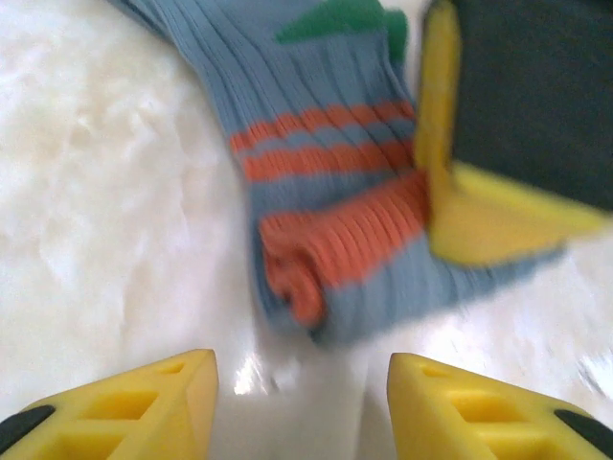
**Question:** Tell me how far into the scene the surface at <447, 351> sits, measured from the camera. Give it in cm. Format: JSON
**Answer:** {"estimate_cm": 11.1}

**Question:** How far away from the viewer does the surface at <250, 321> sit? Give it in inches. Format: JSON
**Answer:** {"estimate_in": 4.1}

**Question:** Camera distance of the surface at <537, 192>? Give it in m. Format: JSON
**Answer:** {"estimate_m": 0.076}

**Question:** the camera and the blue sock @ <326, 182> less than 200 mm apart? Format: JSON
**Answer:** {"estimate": true}

